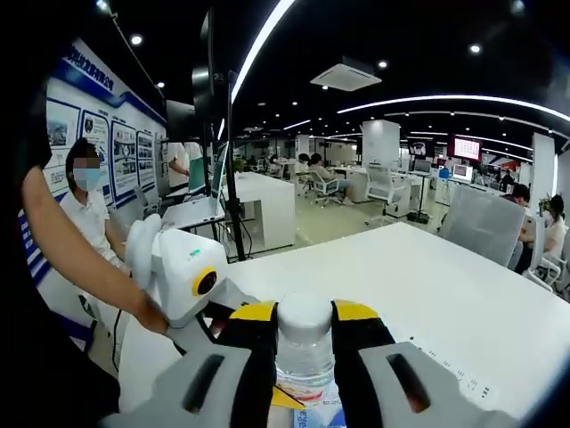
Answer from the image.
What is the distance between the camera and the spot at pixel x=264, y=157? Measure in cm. 517.2
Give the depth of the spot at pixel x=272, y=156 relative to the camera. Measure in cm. 519.4
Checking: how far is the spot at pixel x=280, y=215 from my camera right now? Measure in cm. 218.5
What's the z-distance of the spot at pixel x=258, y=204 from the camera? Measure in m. 2.144
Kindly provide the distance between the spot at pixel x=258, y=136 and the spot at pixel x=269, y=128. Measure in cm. 41.3
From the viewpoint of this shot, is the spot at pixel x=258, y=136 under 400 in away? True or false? True.
